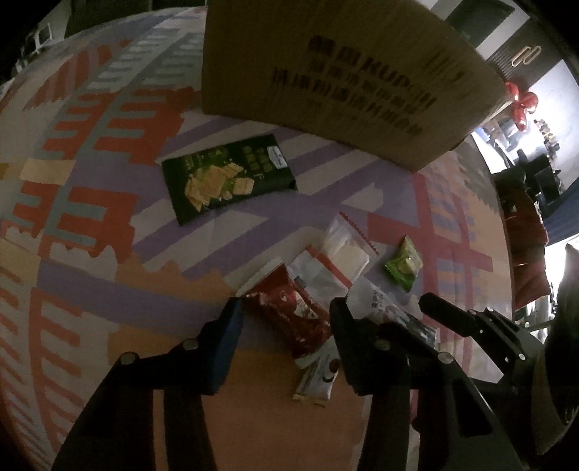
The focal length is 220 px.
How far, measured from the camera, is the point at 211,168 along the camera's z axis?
137mm

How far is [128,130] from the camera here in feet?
0.447

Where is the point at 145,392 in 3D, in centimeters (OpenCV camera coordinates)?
(-5.0, 5.2, 5.4)

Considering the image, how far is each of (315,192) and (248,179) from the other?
0.053 meters

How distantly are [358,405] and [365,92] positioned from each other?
0.231 m

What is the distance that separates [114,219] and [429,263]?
267 mm

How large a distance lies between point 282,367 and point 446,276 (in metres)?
0.186

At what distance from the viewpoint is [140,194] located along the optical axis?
0.128 meters

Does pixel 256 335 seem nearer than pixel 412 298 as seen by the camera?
Yes

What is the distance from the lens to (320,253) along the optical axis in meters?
0.146

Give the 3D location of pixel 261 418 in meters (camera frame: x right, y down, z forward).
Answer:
(-0.017, 0.111, 0.112)

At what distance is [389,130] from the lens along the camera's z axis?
0.160 meters

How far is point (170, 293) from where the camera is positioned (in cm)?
12.0

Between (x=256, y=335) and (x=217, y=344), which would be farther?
(x=256, y=335)

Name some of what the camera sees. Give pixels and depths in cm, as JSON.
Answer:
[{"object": "red snack packet", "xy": [290, 312], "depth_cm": 11.7}]

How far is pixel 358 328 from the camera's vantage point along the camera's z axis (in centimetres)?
8.9

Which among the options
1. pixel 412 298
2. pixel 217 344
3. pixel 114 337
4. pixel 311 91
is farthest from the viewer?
pixel 412 298

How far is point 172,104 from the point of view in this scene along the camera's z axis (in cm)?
15.4
